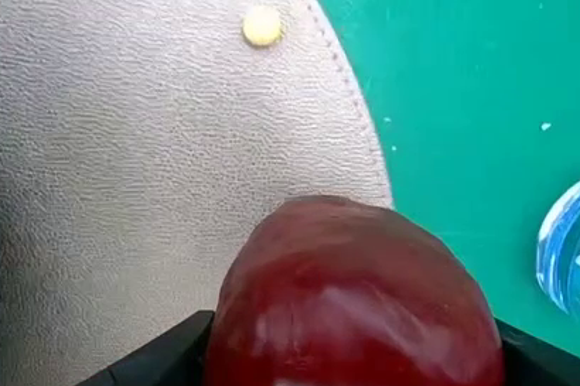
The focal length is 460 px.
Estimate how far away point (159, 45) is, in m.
0.134
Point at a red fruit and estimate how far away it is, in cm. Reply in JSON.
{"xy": [354, 359], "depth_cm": 7.3}
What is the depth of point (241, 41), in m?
0.135
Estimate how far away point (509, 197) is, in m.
0.155
